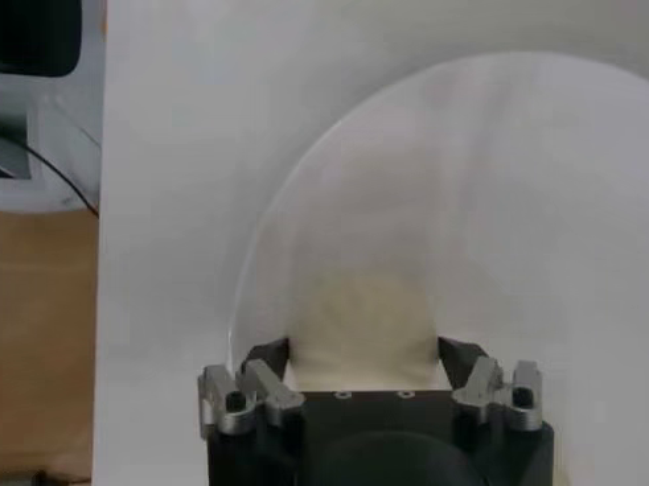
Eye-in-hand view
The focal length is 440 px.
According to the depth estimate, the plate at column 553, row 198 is twenty-five centimetres from the camera.
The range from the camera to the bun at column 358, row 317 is twenty-five centimetres.
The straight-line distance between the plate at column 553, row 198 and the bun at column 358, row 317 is thirteen centimetres.
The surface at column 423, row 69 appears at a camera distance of twenty-five centimetres.
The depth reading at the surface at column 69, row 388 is one hundred five centimetres.
